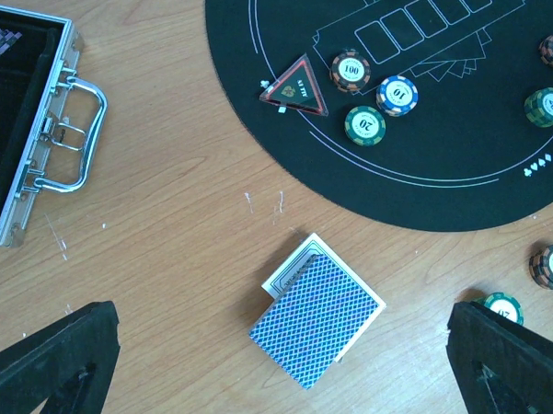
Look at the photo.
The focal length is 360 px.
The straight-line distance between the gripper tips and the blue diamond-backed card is 0.202m.
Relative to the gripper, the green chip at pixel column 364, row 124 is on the right.
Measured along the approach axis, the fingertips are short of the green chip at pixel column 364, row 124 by 0.271m.
